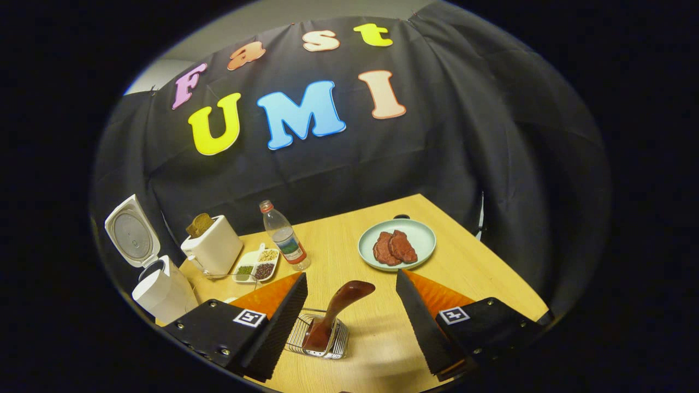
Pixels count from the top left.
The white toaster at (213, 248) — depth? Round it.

Somewhere near 40cm.

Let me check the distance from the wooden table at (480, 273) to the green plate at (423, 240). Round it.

I get 18cm.

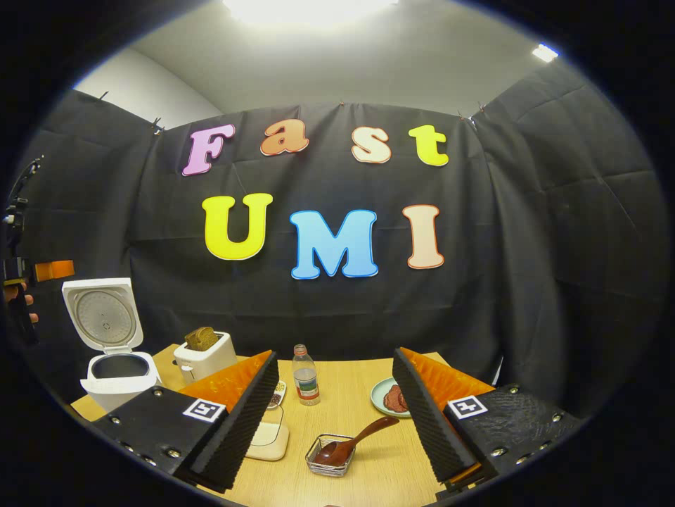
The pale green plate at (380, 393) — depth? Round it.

Somewhere near 51cm.

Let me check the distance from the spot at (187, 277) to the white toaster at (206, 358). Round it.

I get 52cm.

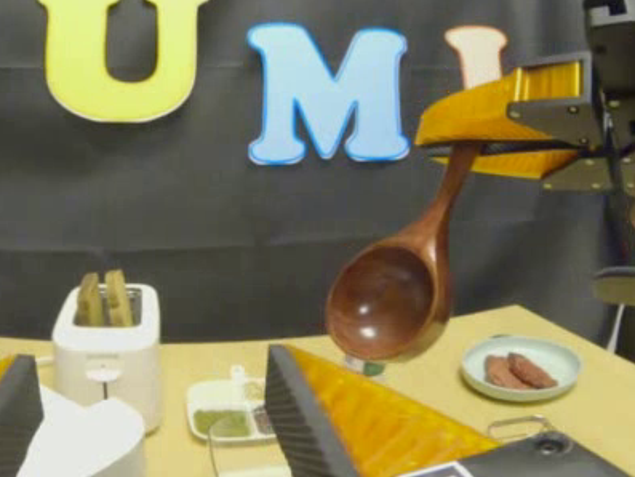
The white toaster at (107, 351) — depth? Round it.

Somewhere near 57cm.

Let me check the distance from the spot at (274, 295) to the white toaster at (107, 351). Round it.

I get 52cm.

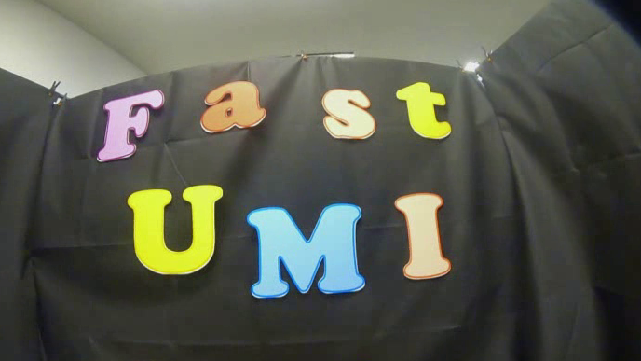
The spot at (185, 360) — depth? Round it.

Somewhere near 69cm.

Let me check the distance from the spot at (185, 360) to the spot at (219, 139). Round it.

I get 83cm.

